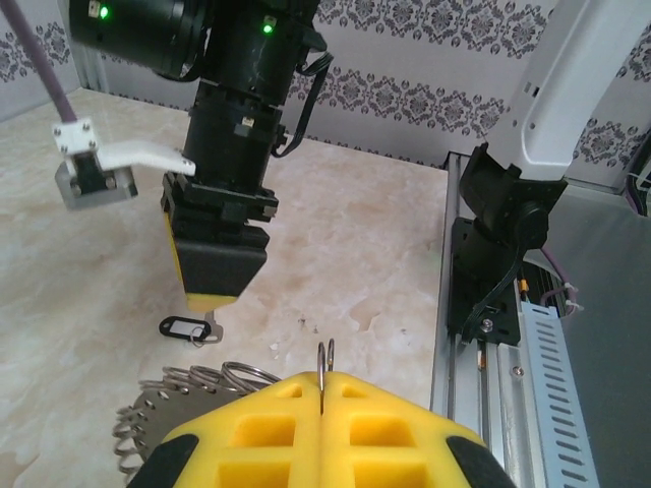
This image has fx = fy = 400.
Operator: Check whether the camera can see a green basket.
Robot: No.
Operator: Depth-wise, which is further back, the dark oval tag or point column 255, row 24? Answer "skip" if you can't see it.
Robot: dark oval tag
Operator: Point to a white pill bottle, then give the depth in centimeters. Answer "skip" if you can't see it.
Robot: skip
Operator: If you measured from the camera, would point column 441, row 462 or point column 71, row 137 be closer?
Robot: point column 441, row 462
